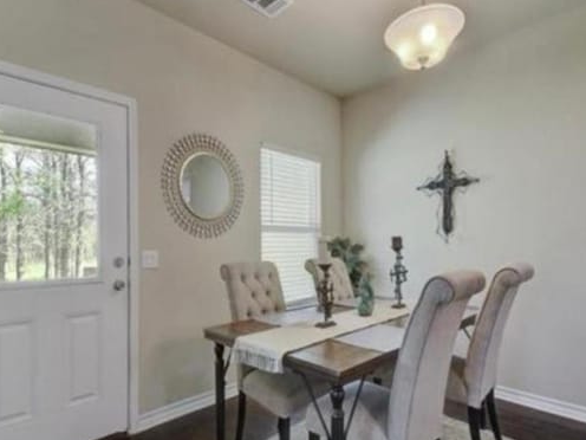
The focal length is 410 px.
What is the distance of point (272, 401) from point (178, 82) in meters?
2.21

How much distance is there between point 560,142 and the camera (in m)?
2.94

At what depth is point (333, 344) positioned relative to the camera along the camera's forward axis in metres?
1.81

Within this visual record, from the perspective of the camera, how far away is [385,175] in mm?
3966

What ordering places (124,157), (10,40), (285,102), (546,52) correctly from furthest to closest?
(285,102) → (546,52) → (124,157) → (10,40)

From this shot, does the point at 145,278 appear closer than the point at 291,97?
Yes

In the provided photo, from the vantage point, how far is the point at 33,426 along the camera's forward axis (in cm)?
209

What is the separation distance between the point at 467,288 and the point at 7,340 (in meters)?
2.22

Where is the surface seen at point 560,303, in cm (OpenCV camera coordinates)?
(186, 58, 289)

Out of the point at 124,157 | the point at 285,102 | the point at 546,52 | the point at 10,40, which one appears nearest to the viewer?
the point at 10,40

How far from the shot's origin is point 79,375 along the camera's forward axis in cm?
229

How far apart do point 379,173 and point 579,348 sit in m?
2.11

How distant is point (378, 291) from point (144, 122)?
8.56ft

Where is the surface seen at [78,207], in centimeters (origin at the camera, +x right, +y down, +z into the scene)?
(-127, -7, 236)

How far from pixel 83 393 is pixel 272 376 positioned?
45.9 inches

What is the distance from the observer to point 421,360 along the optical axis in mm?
1510

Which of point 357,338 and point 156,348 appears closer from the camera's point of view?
point 357,338

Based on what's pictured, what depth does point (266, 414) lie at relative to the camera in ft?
9.03

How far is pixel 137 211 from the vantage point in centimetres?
261

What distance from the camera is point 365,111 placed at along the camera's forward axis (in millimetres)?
4190

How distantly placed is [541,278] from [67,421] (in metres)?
3.24

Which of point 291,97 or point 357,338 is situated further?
point 291,97

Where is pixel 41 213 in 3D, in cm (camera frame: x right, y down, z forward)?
(-140, -3, 222)
